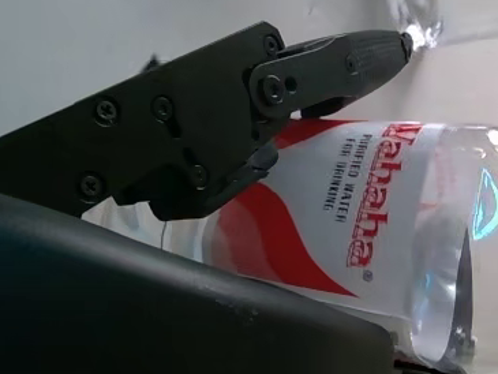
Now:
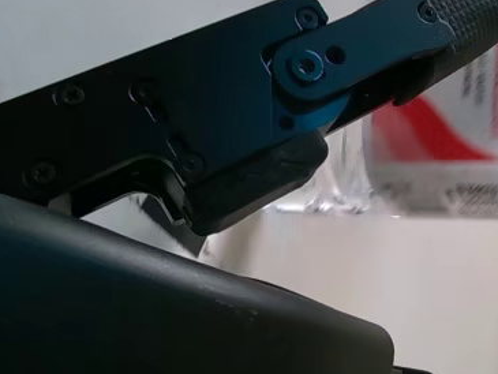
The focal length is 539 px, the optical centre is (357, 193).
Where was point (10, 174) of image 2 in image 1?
on the gripper
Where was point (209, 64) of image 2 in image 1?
moved
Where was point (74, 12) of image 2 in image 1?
out of view
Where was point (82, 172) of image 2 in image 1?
on the gripper
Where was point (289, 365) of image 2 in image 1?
on the gripper
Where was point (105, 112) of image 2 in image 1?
on the gripper
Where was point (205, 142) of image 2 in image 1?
on the gripper
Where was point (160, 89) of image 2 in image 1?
on the gripper
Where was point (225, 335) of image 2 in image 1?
on the gripper
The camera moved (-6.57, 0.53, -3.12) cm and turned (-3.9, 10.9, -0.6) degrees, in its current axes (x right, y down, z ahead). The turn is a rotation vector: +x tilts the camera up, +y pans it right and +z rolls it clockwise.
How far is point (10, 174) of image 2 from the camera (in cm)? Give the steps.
In image 1: it moves with the camera, so can't triangulate
Depth ≈ 6.8 cm
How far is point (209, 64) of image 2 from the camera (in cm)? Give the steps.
In image 1: it moved, so can't triangulate
Depth ≈ 8.0 cm
